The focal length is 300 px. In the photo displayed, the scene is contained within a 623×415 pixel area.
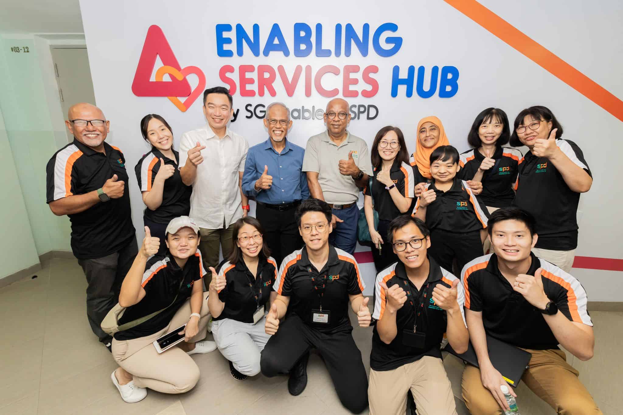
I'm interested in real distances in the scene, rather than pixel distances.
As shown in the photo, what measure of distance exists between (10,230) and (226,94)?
3361mm

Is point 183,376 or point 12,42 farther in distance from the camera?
point 12,42

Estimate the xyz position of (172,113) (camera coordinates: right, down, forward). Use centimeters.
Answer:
(-143, -96, 304)

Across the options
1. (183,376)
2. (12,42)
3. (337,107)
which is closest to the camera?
(183,376)

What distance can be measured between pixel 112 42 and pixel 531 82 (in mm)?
4050

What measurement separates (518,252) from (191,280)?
2.21 m

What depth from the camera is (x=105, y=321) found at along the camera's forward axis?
2115mm

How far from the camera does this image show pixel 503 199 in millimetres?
2541

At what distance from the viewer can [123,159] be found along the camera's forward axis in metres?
2.56

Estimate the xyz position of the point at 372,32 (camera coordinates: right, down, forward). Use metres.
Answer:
(0.57, -1.63, 2.75)

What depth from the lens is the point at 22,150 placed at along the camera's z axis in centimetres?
372

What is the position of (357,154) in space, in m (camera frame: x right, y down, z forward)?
(0.42, -0.48, 2.69)

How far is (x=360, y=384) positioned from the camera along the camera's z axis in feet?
6.55

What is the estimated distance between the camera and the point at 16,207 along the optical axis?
3.64 m

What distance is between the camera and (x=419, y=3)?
267 centimetres

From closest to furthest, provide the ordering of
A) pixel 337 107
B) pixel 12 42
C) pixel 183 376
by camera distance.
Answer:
1. pixel 183 376
2. pixel 337 107
3. pixel 12 42

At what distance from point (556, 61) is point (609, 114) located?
73 centimetres

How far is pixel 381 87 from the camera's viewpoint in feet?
9.45

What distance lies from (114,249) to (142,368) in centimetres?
99

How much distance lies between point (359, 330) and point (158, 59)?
328 cm

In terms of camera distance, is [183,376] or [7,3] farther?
[7,3]

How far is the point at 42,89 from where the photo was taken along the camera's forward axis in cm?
369

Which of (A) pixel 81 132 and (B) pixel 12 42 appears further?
(B) pixel 12 42
